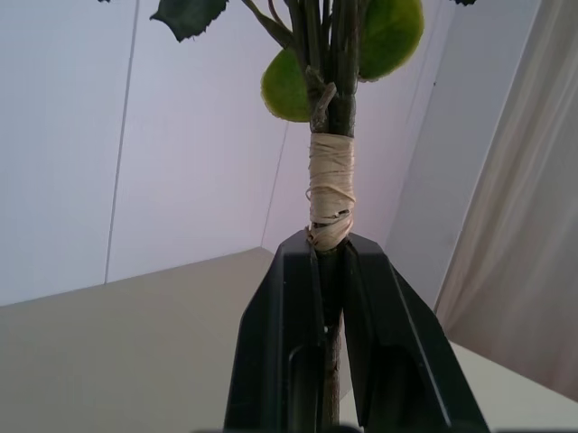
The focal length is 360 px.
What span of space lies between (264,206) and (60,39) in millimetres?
522

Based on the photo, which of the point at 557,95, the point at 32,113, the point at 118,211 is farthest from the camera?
the point at 557,95

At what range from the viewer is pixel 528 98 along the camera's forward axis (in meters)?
1.26

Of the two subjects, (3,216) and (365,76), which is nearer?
(365,76)

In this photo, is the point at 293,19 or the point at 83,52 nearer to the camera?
the point at 293,19

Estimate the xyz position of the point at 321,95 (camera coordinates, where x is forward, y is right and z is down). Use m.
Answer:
(0.088, 0.008, -0.031)

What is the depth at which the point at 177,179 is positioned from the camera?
62.5 centimetres

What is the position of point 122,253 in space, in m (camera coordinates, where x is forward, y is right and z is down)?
(0.589, -0.279, 0.057)

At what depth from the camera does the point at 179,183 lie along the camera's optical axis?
2.068 ft

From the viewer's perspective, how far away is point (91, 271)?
55.6 cm

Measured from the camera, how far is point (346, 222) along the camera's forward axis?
0.09 metres

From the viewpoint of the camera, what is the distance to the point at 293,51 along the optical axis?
95 mm

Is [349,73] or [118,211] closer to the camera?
[349,73]

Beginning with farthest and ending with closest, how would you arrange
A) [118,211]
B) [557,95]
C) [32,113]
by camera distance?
[557,95], [118,211], [32,113]

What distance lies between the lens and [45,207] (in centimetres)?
46.6

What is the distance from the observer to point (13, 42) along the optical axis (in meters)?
0.38

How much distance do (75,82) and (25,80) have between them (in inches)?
2.14

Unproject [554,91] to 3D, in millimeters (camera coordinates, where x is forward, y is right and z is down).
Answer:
(1234, 930, -450)

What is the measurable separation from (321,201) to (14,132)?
473 mm

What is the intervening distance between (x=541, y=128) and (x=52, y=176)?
1487 mm

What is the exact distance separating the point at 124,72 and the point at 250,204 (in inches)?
15.60

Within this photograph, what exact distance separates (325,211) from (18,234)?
51.0 cm

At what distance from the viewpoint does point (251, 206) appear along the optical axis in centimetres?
82.0
